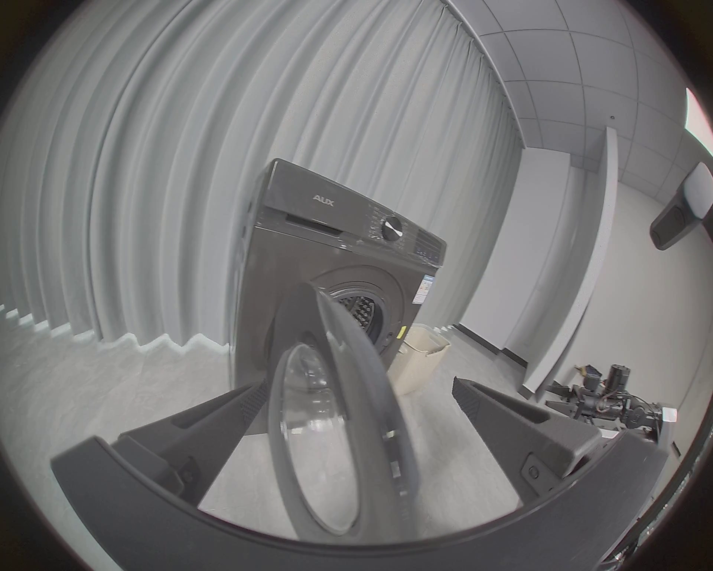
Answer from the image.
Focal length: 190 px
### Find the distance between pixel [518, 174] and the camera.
192.2 cm

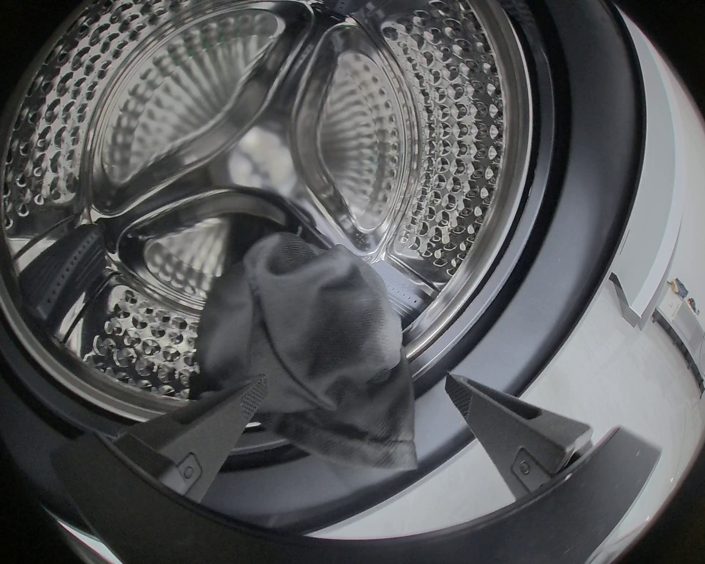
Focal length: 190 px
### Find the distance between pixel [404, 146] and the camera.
29.3 cm

